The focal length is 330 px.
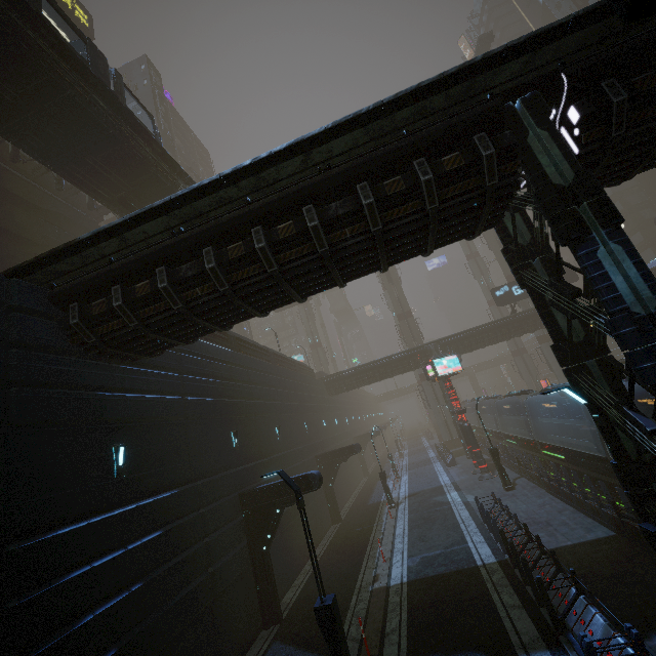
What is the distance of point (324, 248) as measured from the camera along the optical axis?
7.80m

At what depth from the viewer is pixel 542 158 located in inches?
280

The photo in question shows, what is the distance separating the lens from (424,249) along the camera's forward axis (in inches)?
366

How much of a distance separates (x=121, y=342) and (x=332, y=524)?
21069mm

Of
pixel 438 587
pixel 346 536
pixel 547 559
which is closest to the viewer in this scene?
pixel 547 559

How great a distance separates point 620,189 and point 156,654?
75498mm

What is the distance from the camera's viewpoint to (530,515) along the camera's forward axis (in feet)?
51.2

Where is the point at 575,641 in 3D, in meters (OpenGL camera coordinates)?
(5.78, -7.31, -7.65)

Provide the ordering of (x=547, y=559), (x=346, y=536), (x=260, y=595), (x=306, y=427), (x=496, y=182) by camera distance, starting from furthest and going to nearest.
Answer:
(x=306, y=427) > (x=346, y=536) > (x=260, y=595) > (x=547, y=559) > (x=496, y=182)

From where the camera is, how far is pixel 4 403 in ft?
23.6

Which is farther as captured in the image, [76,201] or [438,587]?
[76,201]

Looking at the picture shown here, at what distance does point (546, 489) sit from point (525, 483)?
2.88 metres

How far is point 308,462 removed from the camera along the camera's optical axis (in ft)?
77.4

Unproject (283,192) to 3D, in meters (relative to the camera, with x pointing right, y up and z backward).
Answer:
(-1.05, 3.21, -7.75)

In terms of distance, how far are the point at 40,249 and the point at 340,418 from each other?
3261 centimetres

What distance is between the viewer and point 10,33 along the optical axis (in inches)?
484

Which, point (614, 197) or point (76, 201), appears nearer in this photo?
point (76, 201)

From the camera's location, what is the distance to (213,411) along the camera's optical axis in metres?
14.4

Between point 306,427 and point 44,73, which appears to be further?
point 306,427

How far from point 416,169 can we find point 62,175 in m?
20.3

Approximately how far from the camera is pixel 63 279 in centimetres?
902

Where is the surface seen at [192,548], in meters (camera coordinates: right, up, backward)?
(-4.42, -7.19, -10.67)

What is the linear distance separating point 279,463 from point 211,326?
1219 cm
